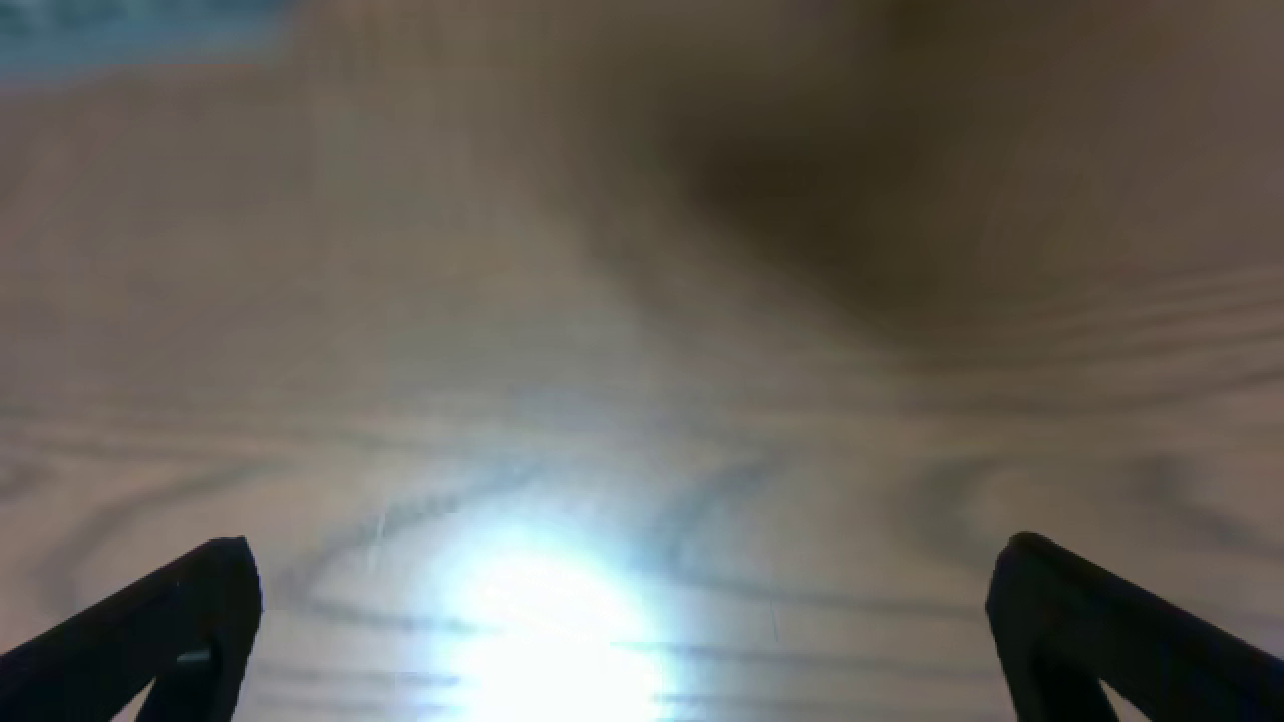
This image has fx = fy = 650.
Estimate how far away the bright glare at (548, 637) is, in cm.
23.9
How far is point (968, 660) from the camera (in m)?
0.228
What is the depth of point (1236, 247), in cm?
22.2
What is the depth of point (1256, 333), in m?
0.222
